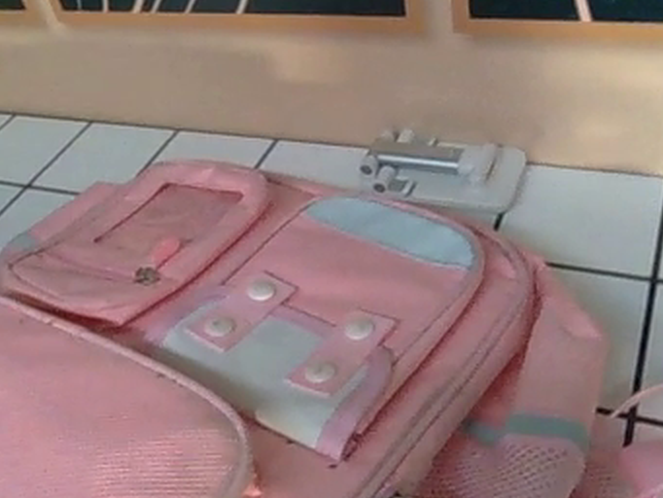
[request] Tell which is farther away: the spot at column 488, row 205 or the spot at column 267, row 117.
[reply] The spot at column 267, row 117
[request] How far back from the spot at column 453, row 273 is the spot at column 578, row 141 along the optical axis?
[reply] Around 13 centimeters
[request] What's the distance from my viewpoint to the spot at column 96, row 69?
[reply] Around 67 centimeters
[request] Please give distance of the spot at column 96, row 69 from the spot at column 578, row 141.
[reply] Around 41 centimeters
[request] Please tell me the depth of the spot at column 385, row 403 as seen from the camera.
[reply] Around 34 centimeters
[request] What's the depth of the spot at column 6, row 170 in this frame?
[reply] Around 68 centimeters
[request] What's the distance between the spot at column 488, row 205 and the spot at column 6, row 170?
[reply] Around 43 centimeters
[request] Any idea how far the spot at column 453, row 273 is from the spot at column 385, row 403?
[reply] Around 9 centimeters
